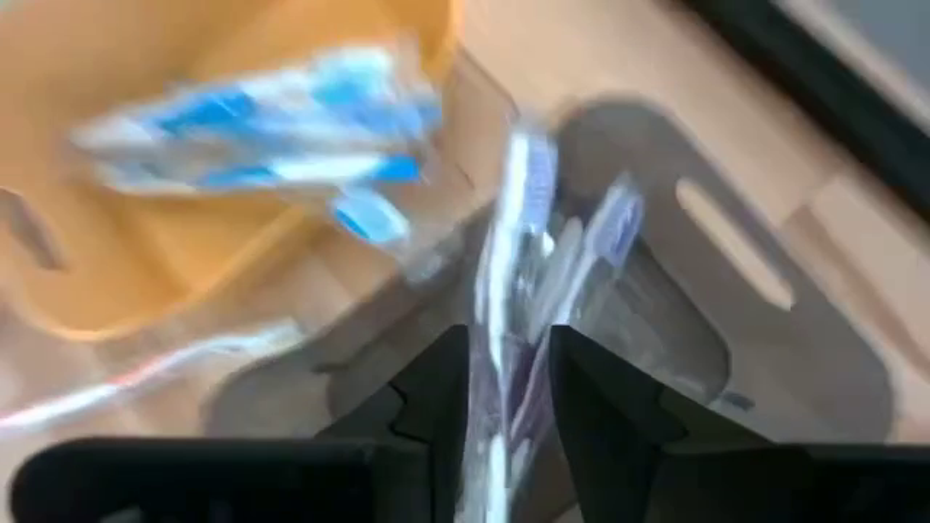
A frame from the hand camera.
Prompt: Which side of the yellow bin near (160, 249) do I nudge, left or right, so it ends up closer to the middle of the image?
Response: left

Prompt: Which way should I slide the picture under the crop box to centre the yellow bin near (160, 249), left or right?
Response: right

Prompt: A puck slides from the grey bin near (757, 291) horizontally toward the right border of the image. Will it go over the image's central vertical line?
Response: no

